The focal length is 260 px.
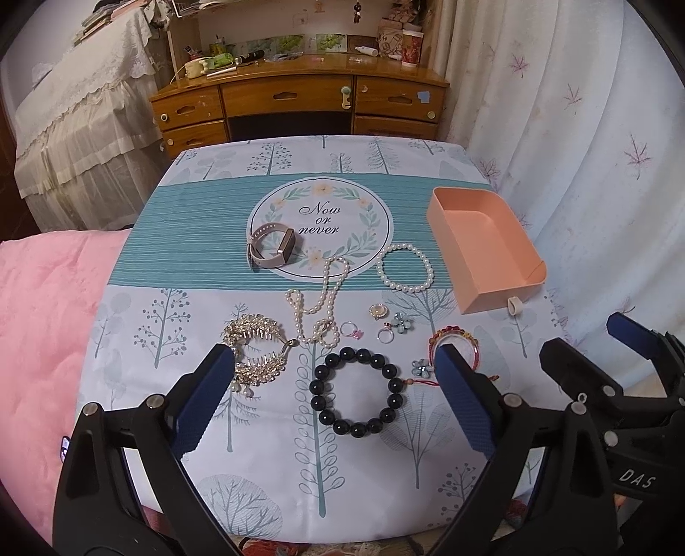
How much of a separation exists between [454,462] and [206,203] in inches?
19.22

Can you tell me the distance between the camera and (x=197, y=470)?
17.4cm

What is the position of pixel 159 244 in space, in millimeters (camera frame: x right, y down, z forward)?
(-269, -37, 337)

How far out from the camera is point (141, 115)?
778mm

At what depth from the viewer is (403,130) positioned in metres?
0.905

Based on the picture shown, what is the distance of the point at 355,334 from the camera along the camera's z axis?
0.268 meters

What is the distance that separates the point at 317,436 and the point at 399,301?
17.0 cm

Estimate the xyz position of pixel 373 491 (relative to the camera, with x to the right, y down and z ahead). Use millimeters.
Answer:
(35, 203, 174)

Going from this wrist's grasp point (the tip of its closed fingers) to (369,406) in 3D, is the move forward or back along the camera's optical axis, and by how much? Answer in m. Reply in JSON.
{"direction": "forward", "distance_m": 0.094}

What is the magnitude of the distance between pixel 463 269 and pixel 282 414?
24.6 cm

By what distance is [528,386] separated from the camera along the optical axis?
0.736 feet

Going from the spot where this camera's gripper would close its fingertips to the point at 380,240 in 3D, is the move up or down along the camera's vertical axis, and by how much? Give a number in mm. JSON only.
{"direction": "up", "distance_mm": 73}

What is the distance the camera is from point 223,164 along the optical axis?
17.88 inches

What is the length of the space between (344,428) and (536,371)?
0.239 metres

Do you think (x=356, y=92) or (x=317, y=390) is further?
(x=356, y=92)

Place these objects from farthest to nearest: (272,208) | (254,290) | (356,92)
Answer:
(356,92) > (272,208) > (254,290)

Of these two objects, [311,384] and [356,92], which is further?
[356,92]

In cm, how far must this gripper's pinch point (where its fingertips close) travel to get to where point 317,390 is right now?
12.6

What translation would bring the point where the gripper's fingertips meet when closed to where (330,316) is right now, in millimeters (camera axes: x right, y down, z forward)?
(-5, 16, 148)

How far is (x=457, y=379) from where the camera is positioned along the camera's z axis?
8.7 cm

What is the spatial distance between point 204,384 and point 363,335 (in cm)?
20.4

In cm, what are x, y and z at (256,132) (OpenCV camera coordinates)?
(-31.9, -54.9, 92.5)

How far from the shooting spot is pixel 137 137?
81.2 cm

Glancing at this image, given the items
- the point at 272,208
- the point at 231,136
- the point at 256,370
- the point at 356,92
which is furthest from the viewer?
the point at 231,136

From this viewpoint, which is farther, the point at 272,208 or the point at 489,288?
the point at 272,208

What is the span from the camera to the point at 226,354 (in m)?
0.100

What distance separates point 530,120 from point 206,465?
30.81 inches
